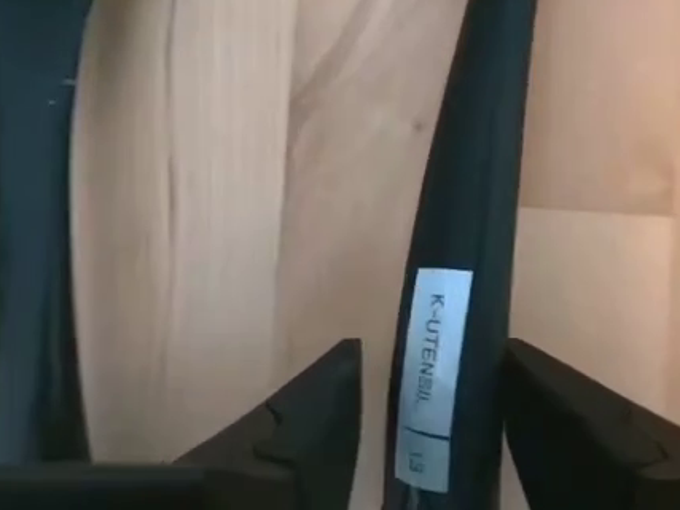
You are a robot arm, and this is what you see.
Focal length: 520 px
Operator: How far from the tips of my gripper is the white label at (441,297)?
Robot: My estimate: 0.8 in.
